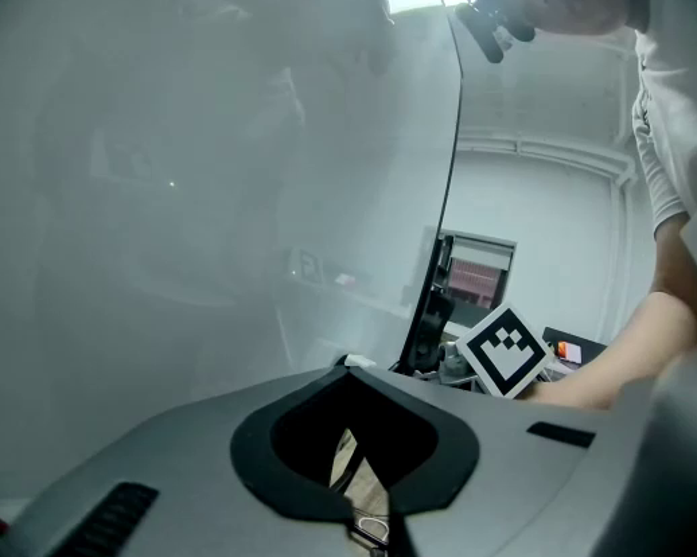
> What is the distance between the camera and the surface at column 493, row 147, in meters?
1.678 meters.
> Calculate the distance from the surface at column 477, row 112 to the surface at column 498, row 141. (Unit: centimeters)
43.4 centimeters.
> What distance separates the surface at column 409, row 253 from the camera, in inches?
13.3 inches.
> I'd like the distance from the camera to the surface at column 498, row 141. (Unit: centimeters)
158.3 centimeters.
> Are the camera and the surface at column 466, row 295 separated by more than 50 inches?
Yes.
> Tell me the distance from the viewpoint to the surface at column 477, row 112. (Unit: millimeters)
1617 millimeters.
